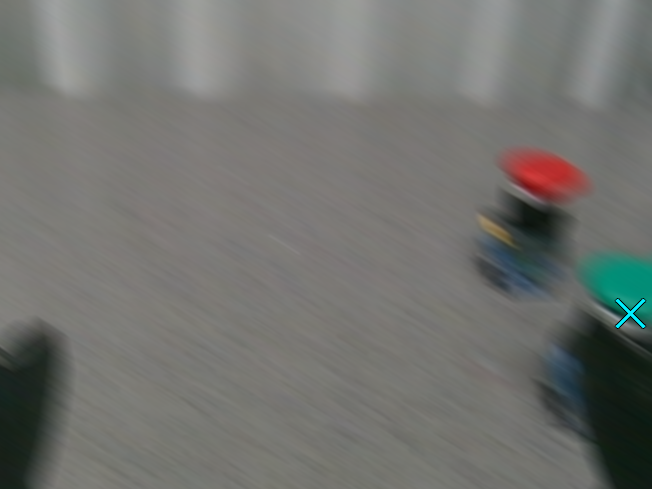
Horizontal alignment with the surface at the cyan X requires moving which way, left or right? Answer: right
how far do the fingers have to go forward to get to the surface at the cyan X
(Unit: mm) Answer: 108mm
